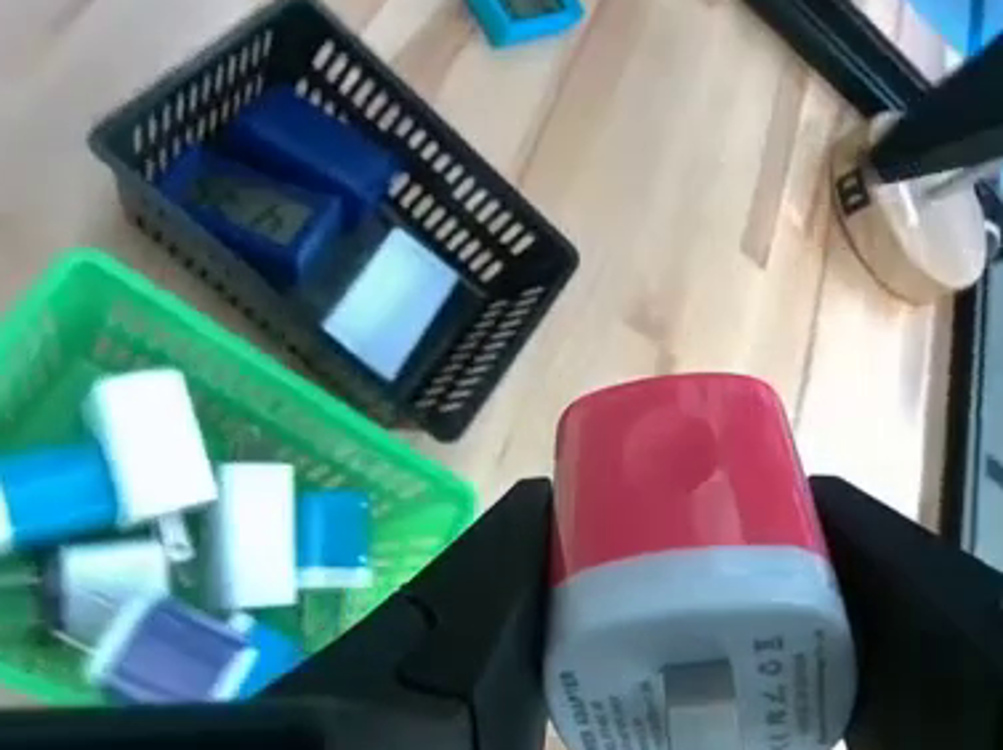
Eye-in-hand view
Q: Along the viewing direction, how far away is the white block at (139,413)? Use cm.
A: Approximately 27 cm.
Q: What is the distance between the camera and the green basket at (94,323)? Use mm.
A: Approximately 276 mm.
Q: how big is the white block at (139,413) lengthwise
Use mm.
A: Approximately 46 mm.
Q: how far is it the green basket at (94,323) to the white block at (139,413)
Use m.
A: Approximately 0.04 m.
